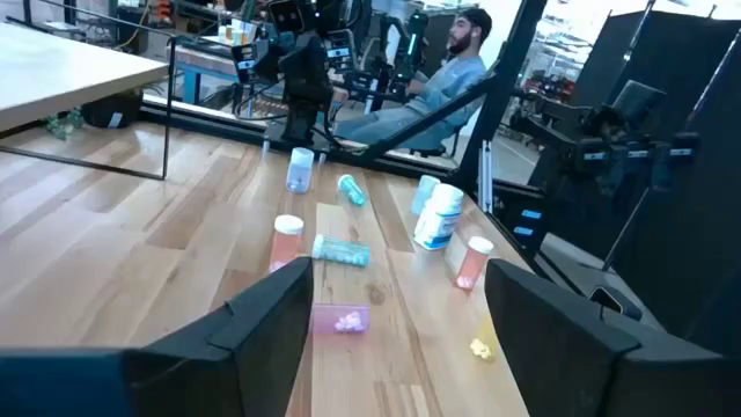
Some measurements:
**Question:** Planning a pinch grasp on the white bottle at column 435, row 224: how wide is it in inches? Round it. Use a full sentence.
**Answer:** The physical width of the white bottle at column 435, row 224 comes out to 2 in.

**Question:** Need the white bottle at column 435, row 224's length. Give it in inches. Round it. Use a full sentence.
**Answer:** The real-world length of the white bottle at column 435, row 224 comes to approximately 4 in.

**Question:** How much is the distance from the white cap at column 290, row 225 to the white bottle at column 435, row 224 in inches? Round it. Use a full sentence.
**Answer:** The white cap at column 290, row 225 and the white bottle at column 435, row 224 are 9 in apart.

**Question:** what is distance of the white bottle at column 435, row 224 to the camera
Give it in inches. Round it. Use a full sentence.
**Answer:** Seen from the camera, the white bottle at column 435, row 224 lies at a depth of 20 in.

